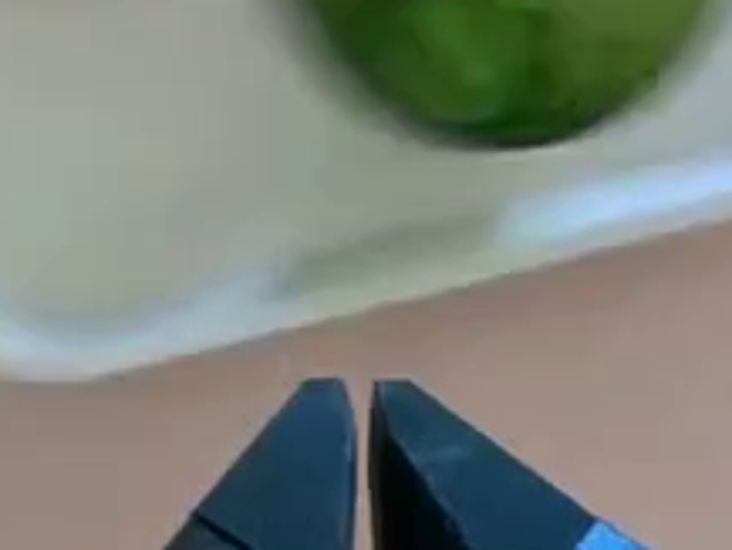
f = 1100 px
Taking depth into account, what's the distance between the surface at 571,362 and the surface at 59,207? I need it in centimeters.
18.3cm

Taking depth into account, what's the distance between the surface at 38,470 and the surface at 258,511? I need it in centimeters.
32.6cm

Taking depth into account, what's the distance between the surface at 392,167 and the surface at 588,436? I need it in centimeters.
11.2cm

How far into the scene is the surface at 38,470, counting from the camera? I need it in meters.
0.378m

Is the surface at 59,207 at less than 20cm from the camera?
No

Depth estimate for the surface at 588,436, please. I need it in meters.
0.376m

